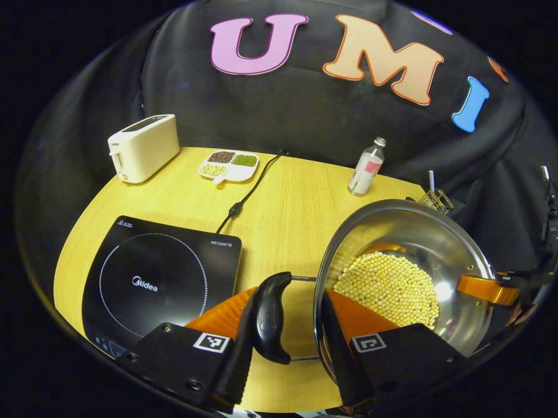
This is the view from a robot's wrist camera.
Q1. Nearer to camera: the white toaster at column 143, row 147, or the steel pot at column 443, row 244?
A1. the steel pot

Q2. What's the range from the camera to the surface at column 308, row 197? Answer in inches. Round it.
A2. 17 in

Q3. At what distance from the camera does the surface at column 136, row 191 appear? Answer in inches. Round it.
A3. 15 in

